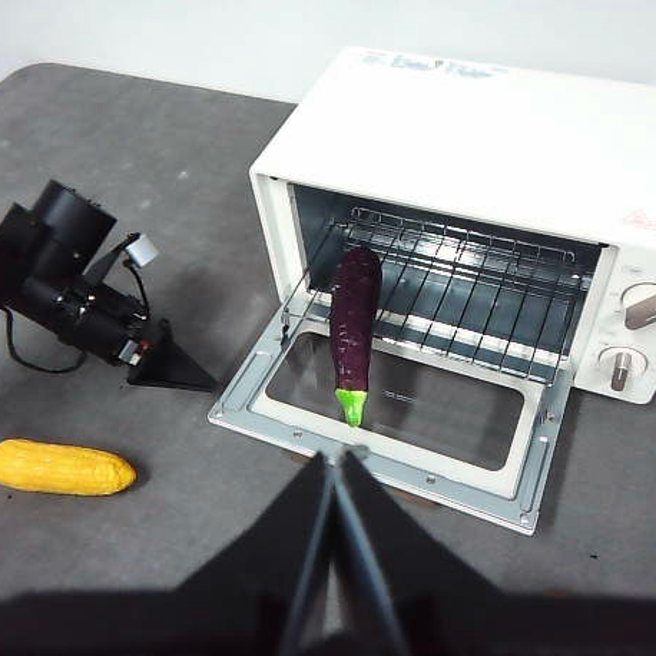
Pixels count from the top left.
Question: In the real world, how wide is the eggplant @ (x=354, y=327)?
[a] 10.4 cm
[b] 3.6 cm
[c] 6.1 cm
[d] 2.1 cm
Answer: b

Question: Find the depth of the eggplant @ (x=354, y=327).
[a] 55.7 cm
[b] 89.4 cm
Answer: a

